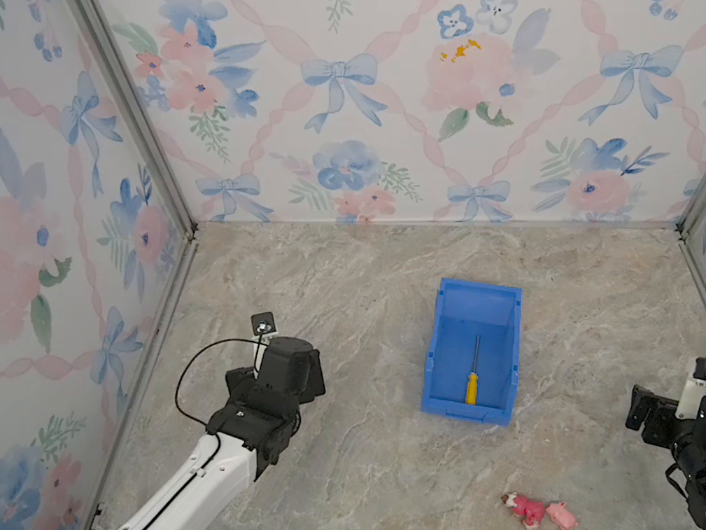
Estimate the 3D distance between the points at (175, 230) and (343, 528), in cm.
79.0
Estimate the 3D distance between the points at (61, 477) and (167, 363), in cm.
24.9
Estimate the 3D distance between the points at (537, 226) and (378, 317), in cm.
45.0
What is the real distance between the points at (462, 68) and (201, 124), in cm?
53.2
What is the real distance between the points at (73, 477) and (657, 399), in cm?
92.0
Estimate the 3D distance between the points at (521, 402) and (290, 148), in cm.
69.4
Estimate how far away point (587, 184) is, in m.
1.18
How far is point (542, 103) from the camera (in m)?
1.02
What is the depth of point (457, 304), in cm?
112.8
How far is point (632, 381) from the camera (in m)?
0.98
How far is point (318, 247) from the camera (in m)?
1.18
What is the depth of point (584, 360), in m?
1.01
